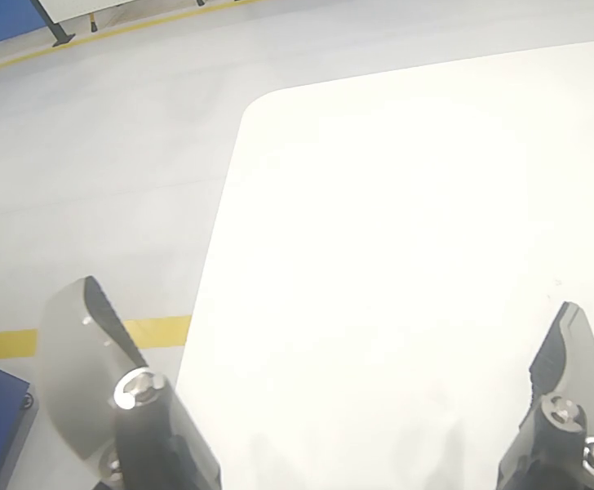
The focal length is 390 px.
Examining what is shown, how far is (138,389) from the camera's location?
84 millimetres

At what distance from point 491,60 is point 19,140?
2.791 meters

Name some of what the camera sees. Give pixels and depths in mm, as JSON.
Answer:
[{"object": "bare table", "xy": [503, 182], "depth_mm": 353}]

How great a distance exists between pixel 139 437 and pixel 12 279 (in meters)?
1.977

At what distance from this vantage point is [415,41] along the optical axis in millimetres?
2030

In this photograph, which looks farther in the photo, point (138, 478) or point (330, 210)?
point (330, 210)

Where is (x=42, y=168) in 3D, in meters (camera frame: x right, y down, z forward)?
(-1.310, -0.389, 2.228)

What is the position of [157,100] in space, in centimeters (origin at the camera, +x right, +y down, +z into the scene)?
(-76.1, -79.1, 235.9)

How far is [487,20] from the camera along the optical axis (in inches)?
77.99

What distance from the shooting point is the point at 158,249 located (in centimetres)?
155.7

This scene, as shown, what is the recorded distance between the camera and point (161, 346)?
1.259 meters

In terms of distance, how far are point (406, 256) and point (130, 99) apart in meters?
2.516

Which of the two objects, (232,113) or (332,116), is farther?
(232,113)

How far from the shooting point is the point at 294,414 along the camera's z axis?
269 mm

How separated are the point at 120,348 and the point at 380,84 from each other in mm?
504

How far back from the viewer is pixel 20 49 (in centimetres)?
371.6

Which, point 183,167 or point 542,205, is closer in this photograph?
point 542,205

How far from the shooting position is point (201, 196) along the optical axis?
5.539 ft
